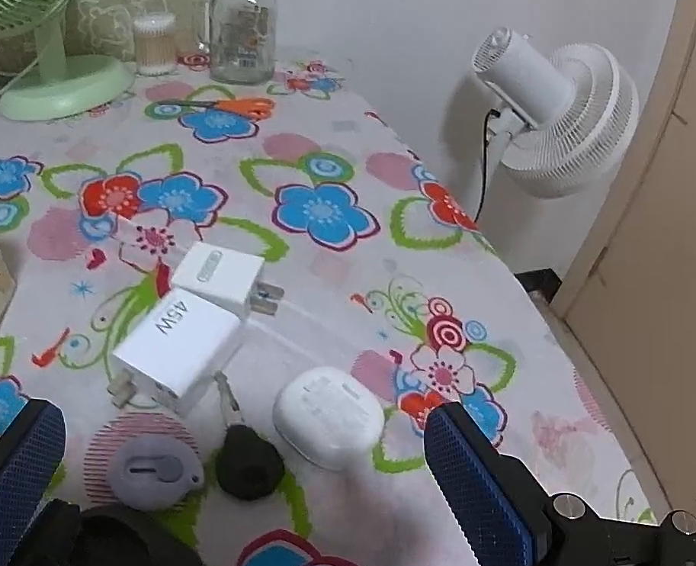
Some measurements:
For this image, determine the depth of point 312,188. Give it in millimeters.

379

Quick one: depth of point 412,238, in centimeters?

35.4

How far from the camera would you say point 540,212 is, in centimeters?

114.8

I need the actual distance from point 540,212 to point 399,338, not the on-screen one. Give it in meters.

1.012

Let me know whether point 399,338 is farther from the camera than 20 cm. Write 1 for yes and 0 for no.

1

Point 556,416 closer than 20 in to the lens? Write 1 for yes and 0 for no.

1

